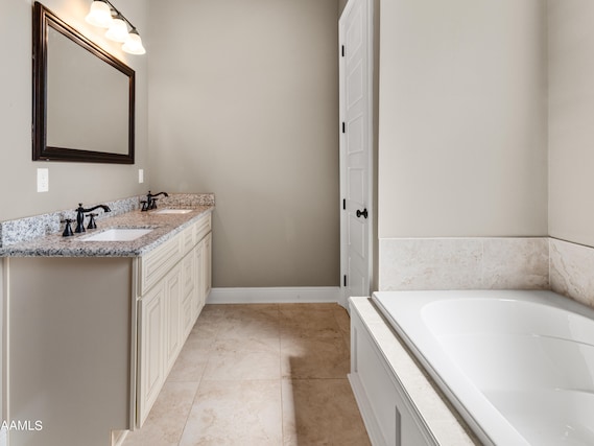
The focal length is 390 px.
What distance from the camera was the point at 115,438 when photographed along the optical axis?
1650 millimetres

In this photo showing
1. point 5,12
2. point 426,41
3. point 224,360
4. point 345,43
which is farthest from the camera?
point 345,43

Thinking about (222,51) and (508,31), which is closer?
(508,31)

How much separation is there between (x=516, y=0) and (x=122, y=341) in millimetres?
2466

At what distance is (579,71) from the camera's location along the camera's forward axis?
5.86 feet

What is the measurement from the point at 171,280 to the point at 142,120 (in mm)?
1811

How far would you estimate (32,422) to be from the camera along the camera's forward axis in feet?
5.12

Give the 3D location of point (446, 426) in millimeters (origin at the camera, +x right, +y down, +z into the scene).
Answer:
(393, 537, 1034)

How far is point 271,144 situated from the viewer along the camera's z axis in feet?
11.6

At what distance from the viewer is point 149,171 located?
348 centimetres

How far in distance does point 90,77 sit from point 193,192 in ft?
4.55

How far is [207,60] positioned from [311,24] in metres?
1.00

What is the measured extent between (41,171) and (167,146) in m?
1.70

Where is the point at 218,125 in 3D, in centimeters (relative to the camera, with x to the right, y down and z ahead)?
(-72, -88, 350)

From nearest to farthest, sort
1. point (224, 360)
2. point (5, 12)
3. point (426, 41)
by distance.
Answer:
point (5, 12) < point (426, 41) < point (224, 360)

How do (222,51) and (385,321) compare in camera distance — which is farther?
(222,51)

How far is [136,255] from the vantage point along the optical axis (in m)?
1.56

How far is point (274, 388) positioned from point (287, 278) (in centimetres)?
154

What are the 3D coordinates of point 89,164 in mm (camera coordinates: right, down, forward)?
(-1281, -360, 2338)

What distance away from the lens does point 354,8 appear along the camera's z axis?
2.86 metres

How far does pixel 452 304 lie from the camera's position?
183 cm

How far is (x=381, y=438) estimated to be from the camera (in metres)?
1.53
